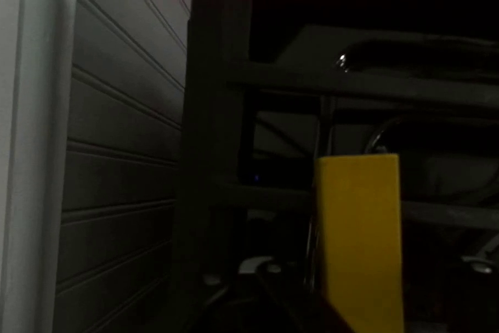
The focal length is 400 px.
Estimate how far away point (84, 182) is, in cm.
26.6
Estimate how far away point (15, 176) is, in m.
0.195
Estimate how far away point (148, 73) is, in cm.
35.9
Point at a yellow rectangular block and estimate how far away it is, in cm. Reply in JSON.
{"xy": [358, 198], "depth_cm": 13.9}
